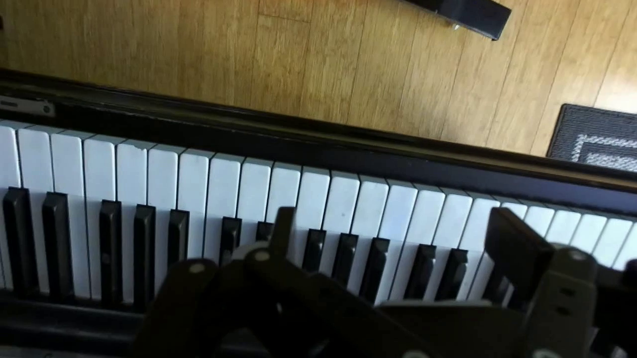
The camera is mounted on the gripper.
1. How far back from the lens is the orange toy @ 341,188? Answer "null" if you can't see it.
null
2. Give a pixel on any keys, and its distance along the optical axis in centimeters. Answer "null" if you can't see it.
344,198, 29.3 cm
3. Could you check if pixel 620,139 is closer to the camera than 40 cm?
no
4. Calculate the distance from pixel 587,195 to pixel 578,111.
89.5 cm
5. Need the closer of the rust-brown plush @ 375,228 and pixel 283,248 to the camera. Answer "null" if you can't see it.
null
